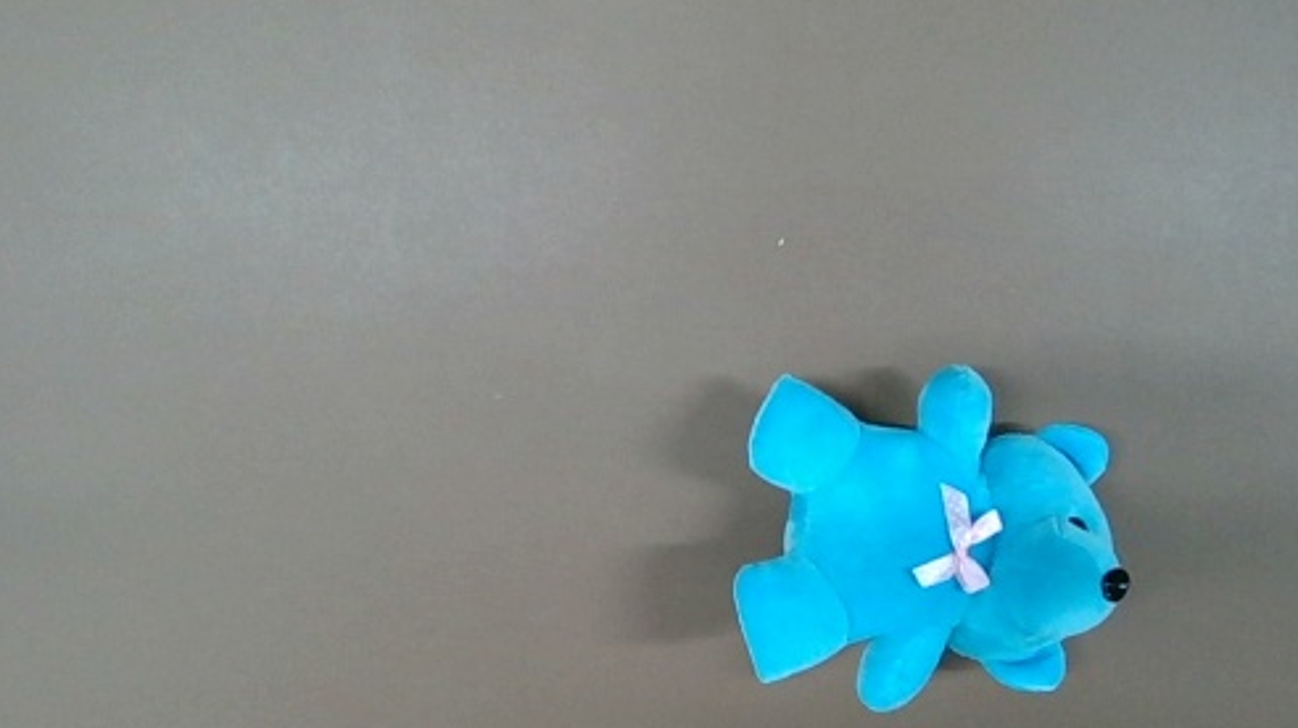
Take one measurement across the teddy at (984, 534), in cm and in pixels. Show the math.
Physical size ≈ 15.6 cm
Endpoints: (784, 547), (1108, 526)
Size in pixels = √((1108 - 784)² + (547 - 526)²) = 325 px
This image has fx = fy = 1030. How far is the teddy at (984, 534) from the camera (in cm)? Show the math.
Distance from the camera = focal length × physical size / size in pixels = 1030 × 15.6 / 325 = 49.4 cm
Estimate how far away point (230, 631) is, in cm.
57.9
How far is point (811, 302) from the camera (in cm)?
53.8
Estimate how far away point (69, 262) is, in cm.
55.0
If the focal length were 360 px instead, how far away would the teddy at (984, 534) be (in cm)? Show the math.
Distance from the camera = focal length × physical size / size in pixels = 360 × 15.6 / 325 = 17.3 cm
